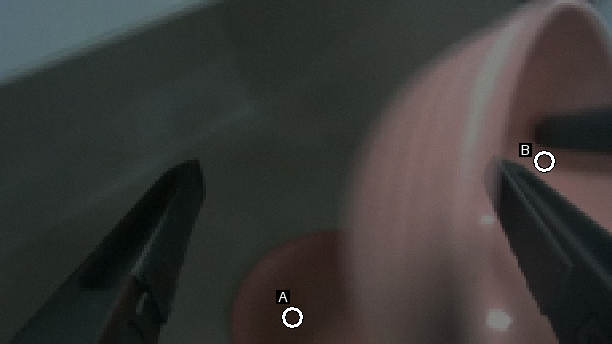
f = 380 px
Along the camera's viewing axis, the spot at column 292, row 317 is 13.5 in out.
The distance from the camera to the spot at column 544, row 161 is 6.7 in.
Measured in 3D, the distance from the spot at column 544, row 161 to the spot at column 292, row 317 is 9.8 in.
